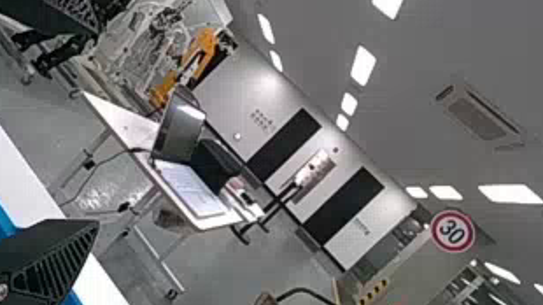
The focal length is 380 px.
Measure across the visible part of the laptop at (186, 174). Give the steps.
Actual size: about 37.3 cm
Edge pixels: (170, 99), (196, 215)
Size in the image = sqrt((196 - 170)^2 + (215 - 99)^2) = 119 px
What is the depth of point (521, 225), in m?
5.121
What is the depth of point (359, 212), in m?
8.441
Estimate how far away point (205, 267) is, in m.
2.982
